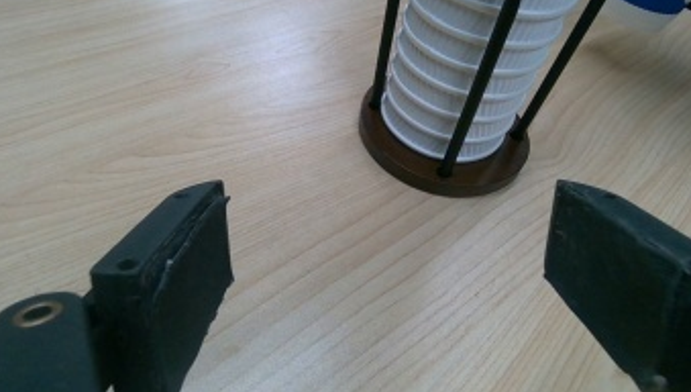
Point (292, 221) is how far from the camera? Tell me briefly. The picture puts point (292, 221) at a depth of 22.7 centimeters.
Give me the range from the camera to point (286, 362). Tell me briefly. Along the camera's viewing axis, point (286, 362) is 18.2 centimeters out.
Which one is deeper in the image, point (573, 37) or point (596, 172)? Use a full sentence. When point (596, 172) and point (573, 37) are compared by camera distance, the farther is point (596, 172).
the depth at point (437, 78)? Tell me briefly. Point (437, 78) appears at a camera distance of 21.9 centimeters.
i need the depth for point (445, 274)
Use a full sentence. In this image, the depth of point (445, 274) is roughly 21.9 centimeters.
